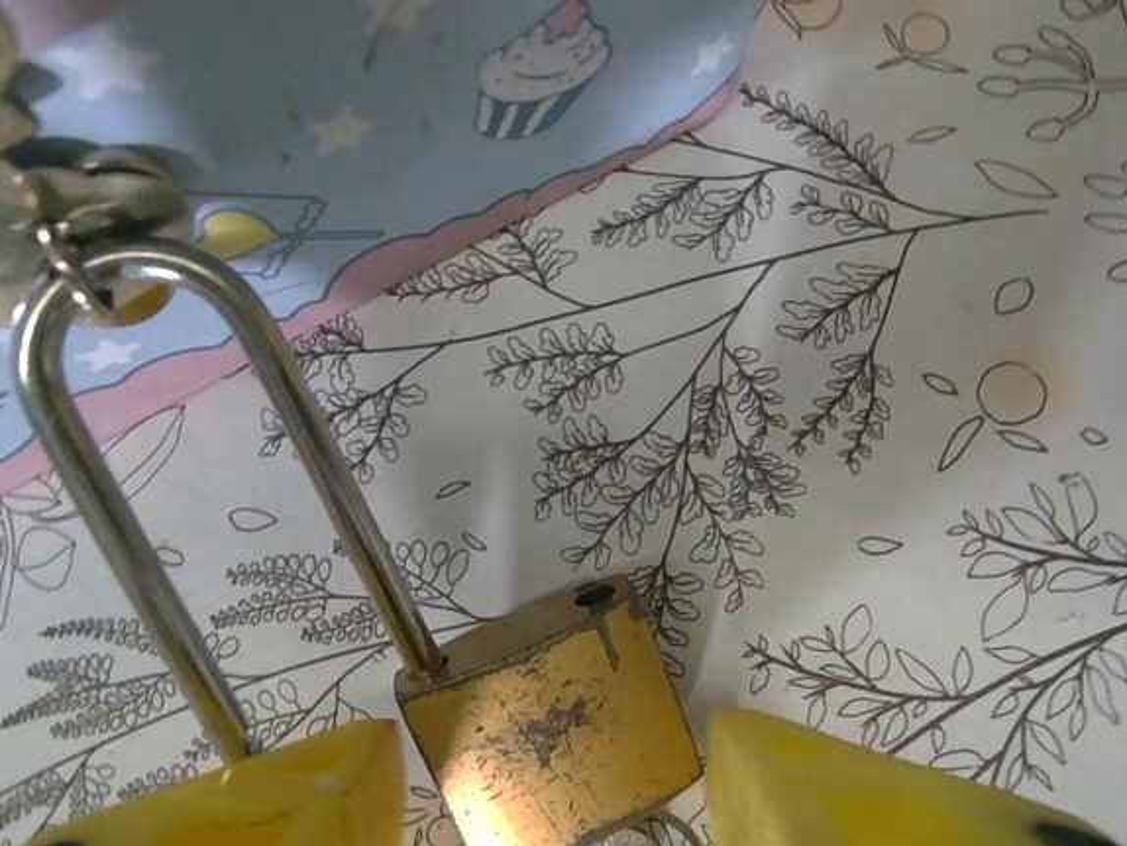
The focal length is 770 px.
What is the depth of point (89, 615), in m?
0.109
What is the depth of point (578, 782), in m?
0.086
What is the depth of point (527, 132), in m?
0.092
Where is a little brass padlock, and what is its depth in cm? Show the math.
Pixel: (548, 725)
Edge pixels: (436, 780), (667, 672)
Size in the image = √((667 − 436)² + (780 − 672)²) = 255 px
Physical size ≈ 2.9 cm
Distance = focal length × physical size ÷ size in the image = 770 × 2.9 ÷ 255 = 8.8 cm
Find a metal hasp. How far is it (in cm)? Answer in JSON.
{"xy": [148, 260], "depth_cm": 7.0}
